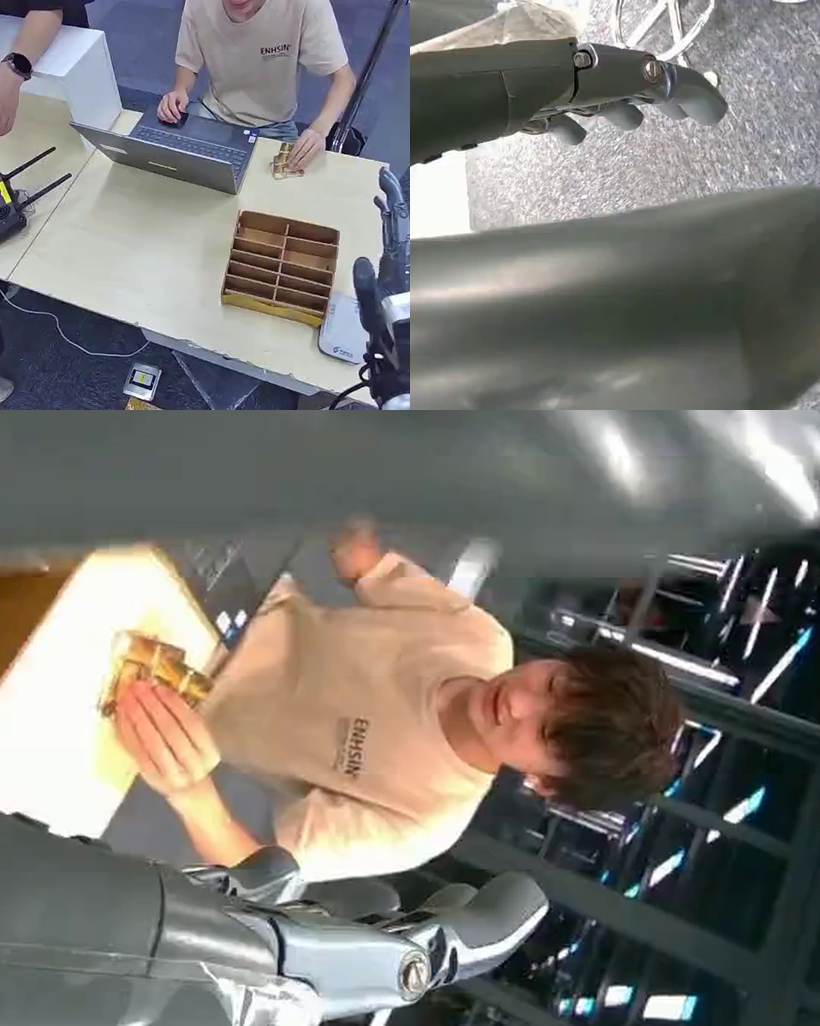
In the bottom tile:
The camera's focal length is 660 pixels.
[request] Estimate the real-world distance between the gold cards seen at (152, 667) and point (565, 742). Give it in centimetres.
[reply] 46.5 cm
[request] Estimate the real-world distance between point (130, 688) and point (322, 771). Give it in centimetres.
[reply] 36.4 cm
[request] Estimate the real-world distance between point (398, 718) and point (354, 763). Give it in centimetres.
[reply] 9.0 cm
